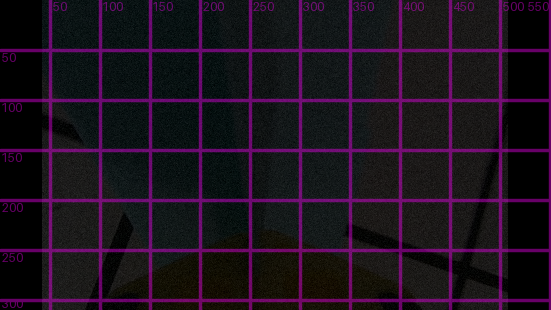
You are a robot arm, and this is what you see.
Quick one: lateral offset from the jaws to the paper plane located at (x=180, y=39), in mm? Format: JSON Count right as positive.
{"right_mm": -20}
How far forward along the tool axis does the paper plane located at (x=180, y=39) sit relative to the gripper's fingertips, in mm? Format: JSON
{"value_mm": 34}
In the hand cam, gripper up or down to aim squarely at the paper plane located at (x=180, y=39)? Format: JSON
{"value": "up"}
